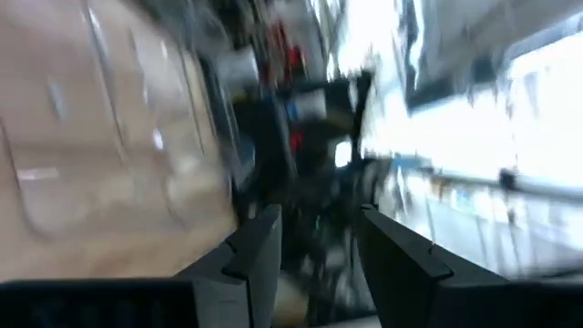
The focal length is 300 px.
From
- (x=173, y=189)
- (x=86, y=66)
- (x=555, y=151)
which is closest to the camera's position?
(x=86, y=66)

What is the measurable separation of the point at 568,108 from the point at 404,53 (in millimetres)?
1287

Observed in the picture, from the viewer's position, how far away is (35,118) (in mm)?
189

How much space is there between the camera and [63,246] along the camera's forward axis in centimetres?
18.8

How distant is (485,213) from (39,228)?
2690 mm

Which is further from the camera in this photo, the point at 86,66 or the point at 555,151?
the point at 555,151

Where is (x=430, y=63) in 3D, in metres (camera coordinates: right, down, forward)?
(1.161, -0.880, 2.495)

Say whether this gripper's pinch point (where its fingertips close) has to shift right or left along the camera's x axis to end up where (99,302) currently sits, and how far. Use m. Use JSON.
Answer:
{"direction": "left", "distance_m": 0.034}

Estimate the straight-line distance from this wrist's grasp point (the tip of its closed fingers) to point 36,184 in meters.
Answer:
0.184

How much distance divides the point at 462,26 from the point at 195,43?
8.819ft

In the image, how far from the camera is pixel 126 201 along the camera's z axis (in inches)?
9.93

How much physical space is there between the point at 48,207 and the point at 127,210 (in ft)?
0.226

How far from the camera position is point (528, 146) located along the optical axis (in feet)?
7.375

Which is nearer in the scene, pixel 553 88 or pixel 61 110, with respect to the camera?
pixel 61 110

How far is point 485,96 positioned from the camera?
2.366m

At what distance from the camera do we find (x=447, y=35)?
246.9cm

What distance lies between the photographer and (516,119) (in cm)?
229.8

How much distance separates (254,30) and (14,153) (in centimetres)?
235.9

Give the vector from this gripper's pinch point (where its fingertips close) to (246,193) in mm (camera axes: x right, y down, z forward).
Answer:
(-103, 33, 466)

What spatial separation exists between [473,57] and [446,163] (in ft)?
2.947

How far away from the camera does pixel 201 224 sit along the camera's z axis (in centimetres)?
37.1

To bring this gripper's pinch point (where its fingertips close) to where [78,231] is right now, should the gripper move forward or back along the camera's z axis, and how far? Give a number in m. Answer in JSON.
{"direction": "forward", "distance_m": 0.092}

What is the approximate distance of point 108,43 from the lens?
273 millimetres

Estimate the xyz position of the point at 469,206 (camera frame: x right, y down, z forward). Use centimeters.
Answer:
(139.0, 31.4, 231.8)

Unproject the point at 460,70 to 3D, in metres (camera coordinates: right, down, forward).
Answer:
(1.384, -0.799, 2.432)

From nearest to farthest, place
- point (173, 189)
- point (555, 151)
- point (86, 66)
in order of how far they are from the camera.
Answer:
point (86, 66) → point (173, 189) → point (555, 151)
